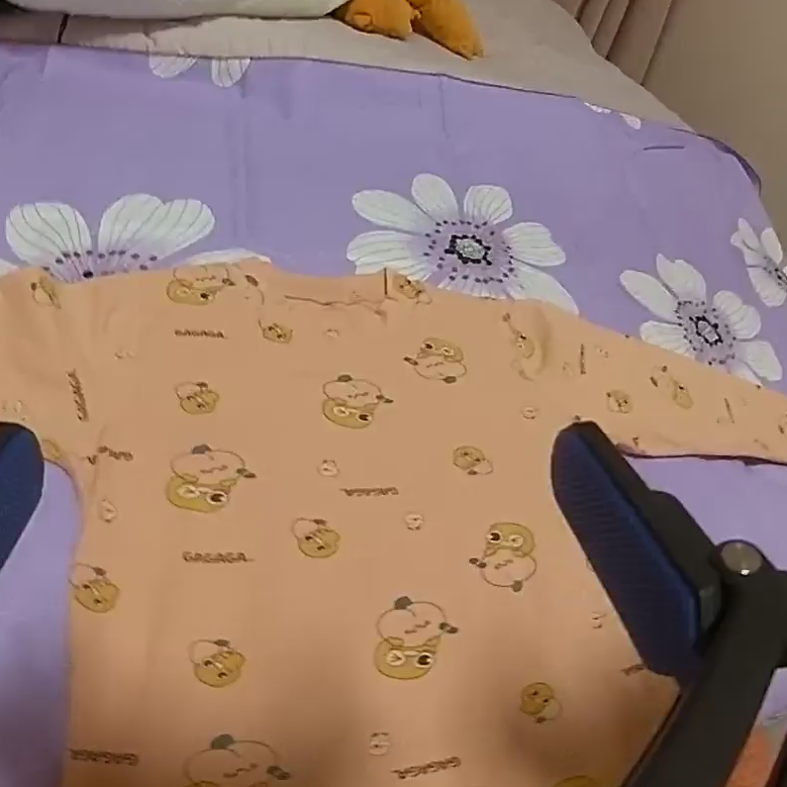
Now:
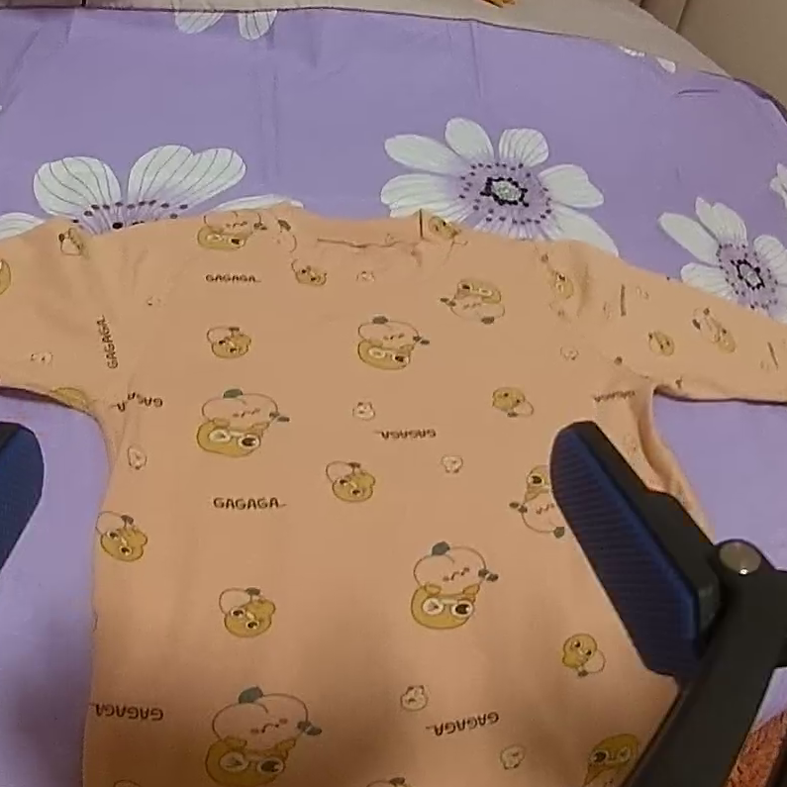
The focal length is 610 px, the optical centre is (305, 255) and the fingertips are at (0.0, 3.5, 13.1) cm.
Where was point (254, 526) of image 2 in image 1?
[223, 580]
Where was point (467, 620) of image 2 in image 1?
[429, 670]
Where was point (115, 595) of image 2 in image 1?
[88, 645]
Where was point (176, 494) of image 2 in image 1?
[147, 547]
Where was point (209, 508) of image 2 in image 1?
[179, 561]
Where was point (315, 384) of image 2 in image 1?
[281, 441]
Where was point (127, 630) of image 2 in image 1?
[100, 678]
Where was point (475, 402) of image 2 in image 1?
[436, 461]
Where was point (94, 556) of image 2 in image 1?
[68, 607]
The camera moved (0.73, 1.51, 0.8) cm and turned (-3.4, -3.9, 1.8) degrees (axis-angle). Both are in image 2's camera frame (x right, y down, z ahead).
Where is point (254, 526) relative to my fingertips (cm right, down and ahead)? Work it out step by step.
In image 1: (223, 580)
Lens distortion: too large to triangulate
Depth ≈ 26.8 cm
Right of the camera ≈ -2.4 cm
Down from the camera ≈ 12.8 cm
From the fingertips = (right, down, depth) − fingertips = (-2.4, 12.8, 26.8) − (0.0, 3.5, 13.1) = (-2.4, 9.3, 13.7) cm
If I closed now, would that point be between the fingertips? no
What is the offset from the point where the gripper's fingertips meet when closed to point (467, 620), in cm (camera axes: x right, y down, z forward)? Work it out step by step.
In image 1: (429, 670)
Lens distortion: large, but it has little effect on this depth
With the camera's turn undone = (429, 670) rotated by (3.4, 3.9, -1.8) degrees = (480, 621)
Parallax in x = 480 − 467 = 13 px
Pixels from centre = 480 − 305 = 175 px
Depth = (focal length × move right − pixels from centre × move ahead) / parallax = (610 × 0.73 − 175 × 0.8) / 13 = (445.3 − 140) / 13 = 305.3 / 13 = 23.5 cm
Right of the camera ≈ 7.4 cm
Down from the camera ≈ 16.6 cm
From the fingertips = (right, down, depth) − fingertips = (7.4, 16.6, 23.5) − (0.0, 3.5, 13.1) = (7.4, 13.1, 10.4) cm
If I closed now, would that point be between the fingertips? no
